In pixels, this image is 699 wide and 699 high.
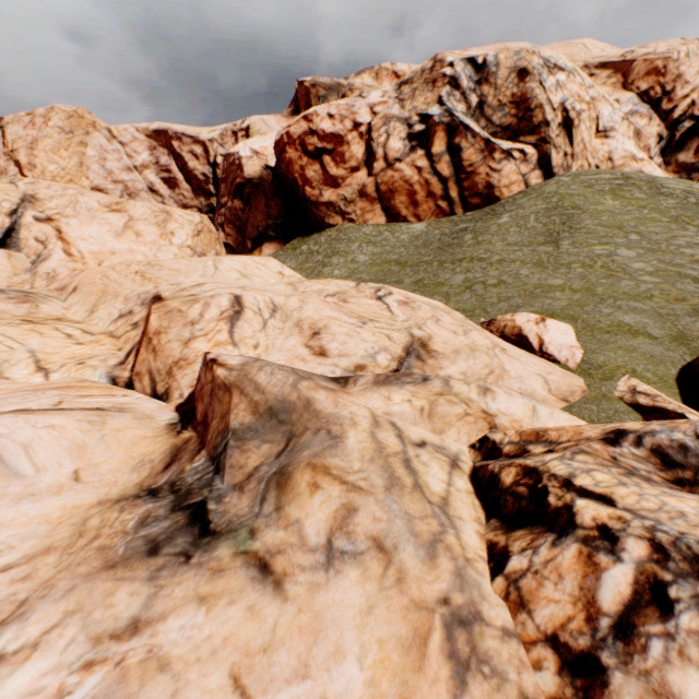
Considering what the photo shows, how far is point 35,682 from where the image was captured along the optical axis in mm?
3270

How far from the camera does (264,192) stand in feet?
129

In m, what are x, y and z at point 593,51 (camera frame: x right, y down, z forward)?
(33.31, -40.61, 47.69)

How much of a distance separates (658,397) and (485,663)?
9333 mm

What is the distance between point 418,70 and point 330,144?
37.4 ft

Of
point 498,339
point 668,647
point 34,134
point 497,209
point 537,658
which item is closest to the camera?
point 668,647

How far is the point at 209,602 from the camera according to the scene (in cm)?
405

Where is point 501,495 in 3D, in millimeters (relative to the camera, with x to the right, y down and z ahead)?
(2313, 2213, 5305)

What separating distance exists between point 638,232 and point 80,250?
116ft

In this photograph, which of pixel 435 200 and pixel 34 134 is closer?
pixel 435 200

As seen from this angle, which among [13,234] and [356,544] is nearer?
[356,544]

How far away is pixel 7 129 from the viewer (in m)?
53.8

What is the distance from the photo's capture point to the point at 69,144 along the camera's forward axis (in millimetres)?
51562

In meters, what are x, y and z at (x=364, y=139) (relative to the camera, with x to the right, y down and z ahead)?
(1.39, -19.81, 32.94)

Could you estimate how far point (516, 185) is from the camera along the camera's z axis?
1259 inches

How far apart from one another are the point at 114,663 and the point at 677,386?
45.2 feet

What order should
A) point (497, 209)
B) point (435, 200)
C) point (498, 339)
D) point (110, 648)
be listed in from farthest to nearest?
point (435, 200)
point (497, 209)
point (498, 339)
point (110, 648)

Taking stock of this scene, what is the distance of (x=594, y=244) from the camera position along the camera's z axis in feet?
66.4

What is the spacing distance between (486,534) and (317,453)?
2.67m

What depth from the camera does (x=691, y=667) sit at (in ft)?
8.47

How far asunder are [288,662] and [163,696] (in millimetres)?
1108

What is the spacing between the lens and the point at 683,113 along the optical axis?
40719 mm

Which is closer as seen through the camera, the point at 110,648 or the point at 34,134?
the point at 110,648
